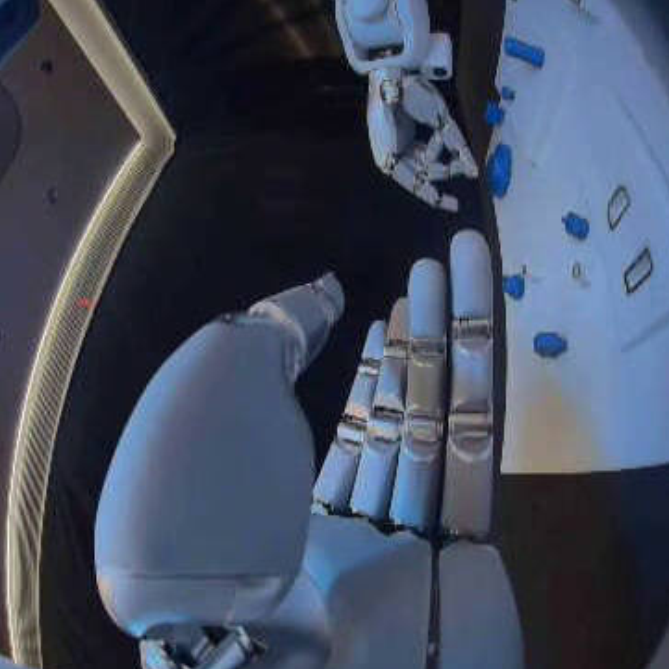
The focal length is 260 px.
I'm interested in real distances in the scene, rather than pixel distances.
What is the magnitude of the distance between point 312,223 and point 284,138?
0.549 meters

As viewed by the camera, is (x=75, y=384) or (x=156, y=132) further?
(x=156, y=132)

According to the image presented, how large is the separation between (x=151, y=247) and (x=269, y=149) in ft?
2.394

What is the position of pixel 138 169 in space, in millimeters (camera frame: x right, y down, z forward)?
(-1302, -962, 1251)

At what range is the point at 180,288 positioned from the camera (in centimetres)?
89.5

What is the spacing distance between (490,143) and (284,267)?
0.648 meters

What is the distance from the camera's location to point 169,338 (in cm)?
82.1

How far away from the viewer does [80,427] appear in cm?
75.1

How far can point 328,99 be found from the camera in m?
1.161

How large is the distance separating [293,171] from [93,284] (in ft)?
3.840

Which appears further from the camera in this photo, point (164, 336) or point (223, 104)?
point (223, 104)

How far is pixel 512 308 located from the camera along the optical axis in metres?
0.271

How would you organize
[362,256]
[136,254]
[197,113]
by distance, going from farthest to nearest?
[197,113] > [136,254] > [362,256]

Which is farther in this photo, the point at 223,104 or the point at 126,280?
the point at 223,104

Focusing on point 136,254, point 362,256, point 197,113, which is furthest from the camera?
point 197,113

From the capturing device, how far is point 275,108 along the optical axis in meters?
1.245

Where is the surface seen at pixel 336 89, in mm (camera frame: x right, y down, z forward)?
(47, -1114, 1191)

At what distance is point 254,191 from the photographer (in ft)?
3.260

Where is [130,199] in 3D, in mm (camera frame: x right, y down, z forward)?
(-1278, -748, 1191)

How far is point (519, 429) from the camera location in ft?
0.735

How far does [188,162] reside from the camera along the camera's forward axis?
128.2 cm

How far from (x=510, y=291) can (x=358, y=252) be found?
572mm

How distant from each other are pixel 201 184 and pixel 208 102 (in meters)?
0.735
